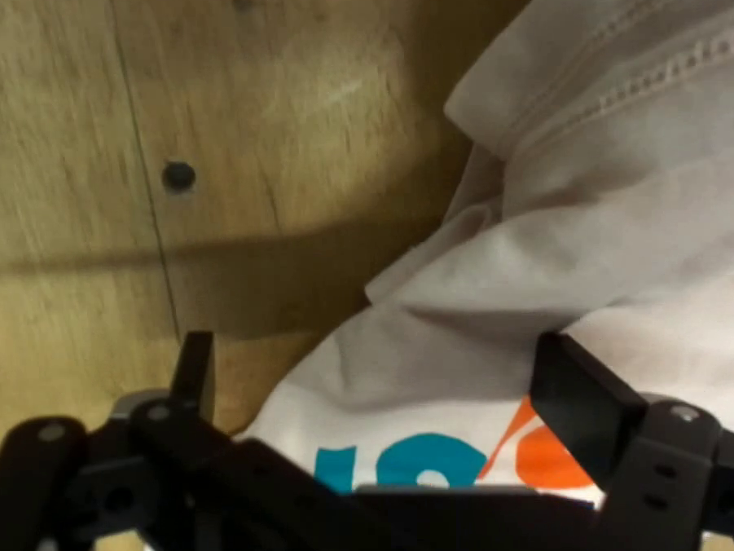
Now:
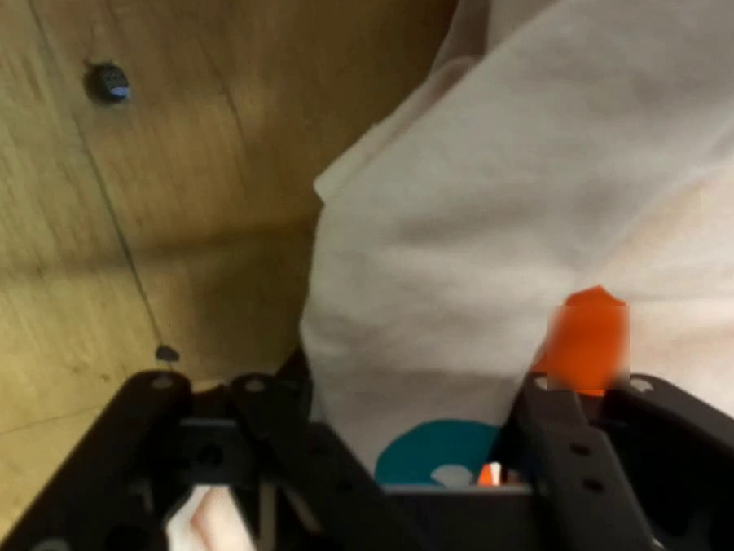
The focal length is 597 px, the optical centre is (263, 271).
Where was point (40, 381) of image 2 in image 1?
[82, 401]
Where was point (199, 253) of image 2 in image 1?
[229, 313]
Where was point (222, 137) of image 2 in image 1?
[262, 226]
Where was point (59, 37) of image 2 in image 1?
[150, 140]
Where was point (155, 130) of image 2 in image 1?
[210, 215]
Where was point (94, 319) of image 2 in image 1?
[135, 356]
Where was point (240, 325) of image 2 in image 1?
[253, 373]
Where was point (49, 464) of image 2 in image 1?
hidden
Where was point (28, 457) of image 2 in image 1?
hidden
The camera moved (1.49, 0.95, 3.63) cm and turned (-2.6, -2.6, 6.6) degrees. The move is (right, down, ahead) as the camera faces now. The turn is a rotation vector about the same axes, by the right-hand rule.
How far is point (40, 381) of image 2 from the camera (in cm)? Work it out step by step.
Same point in image 1: (82, 401)
Lens distortion: small
With the camera's turn undone = (82, 401) rotated by (2.6, 2.6, -6.6) degrees = (127, 389)
Disparity in x = 127 − 40 = 87 px
Pixels from centre = 127 − 263 = -136 px
Depth = (focal length × move right − pixels from centre × move ahead) ÷ disparity = (597 × 1.49 − (-136) × 3.63) ÷ 87 = (889.53 − (-493.68)) ÷ 87 = 1383.21 ÷ 87 = 15.9 cm
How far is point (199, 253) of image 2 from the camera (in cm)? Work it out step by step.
Same point in image 1: (229, 313)
Lens distortion: small
With the camera's turn undone = (229, 313) rotated by (2.6, 2.6, -6.6) degrees = (260, 288)
Disparity in x = 260 − 199 = 61 px
Pixels from centre = 260 − 263 = -3 px
Depth = (focal length × move right − pixels from centre × move ahead) ÷ disparity = (597 × 1.49 − (-3) × 3.63) ÷ 61 = (889.53 − (-10.89)) ÷ 61 = 900.42 ÷ 61 = 14.8 cm
